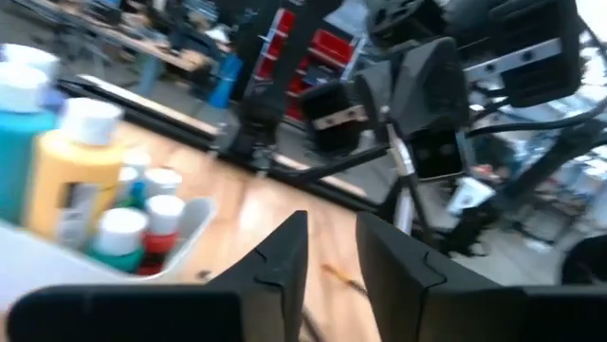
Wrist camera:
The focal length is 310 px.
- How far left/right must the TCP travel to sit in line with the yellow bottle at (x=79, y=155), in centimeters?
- Left 15.1 centimeters.
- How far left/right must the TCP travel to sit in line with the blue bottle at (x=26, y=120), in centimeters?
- Left 18.8 centimeters.
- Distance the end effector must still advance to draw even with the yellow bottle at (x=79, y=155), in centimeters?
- 8.3 centimeters.
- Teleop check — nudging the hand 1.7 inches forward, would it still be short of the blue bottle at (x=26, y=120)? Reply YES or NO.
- YES.
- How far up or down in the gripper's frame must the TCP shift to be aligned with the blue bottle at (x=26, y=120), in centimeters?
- Up 2.1 centimeters.
